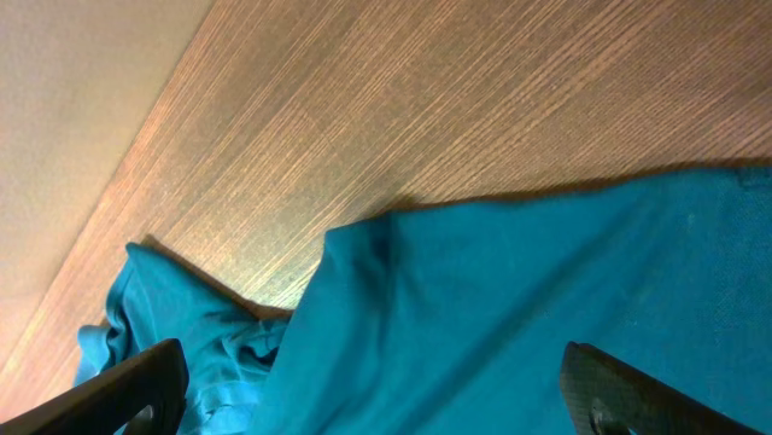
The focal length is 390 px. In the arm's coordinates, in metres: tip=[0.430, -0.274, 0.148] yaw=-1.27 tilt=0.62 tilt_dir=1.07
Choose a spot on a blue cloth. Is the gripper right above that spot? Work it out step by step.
Blue cloth: pixel (164, 306)
Going straight down, the gripper lands at: (499, 276)
Offset right in the image ~ -0.318 m
Offset up in the image ~ -0.053 m
Image right, in the arm's axes = (cos(yaw), sin(yaw)) = (cos(-1.27), sin(-1.27)) = (0.296, -0.955)
Image up, in the arm's axes = (-sin(yaw), cos(yaw)) = (0.955, 0.296)
Move = offset right * image right + offset up * image up = -0.318 * (0.296, -0.955) + (-0.053) * (0.955, 0.296) = (-0.145, 0.288) m
Target = tip + move = (0.430, -0.274) + (-0.145, 0.288) = (0.285, 0.014) m
Distance to move = sqrt((-0.145)**2 + 0.288**2) = 0.322 m
Lined up (within 0.02 m)? 0.322 >= 0.02, so no
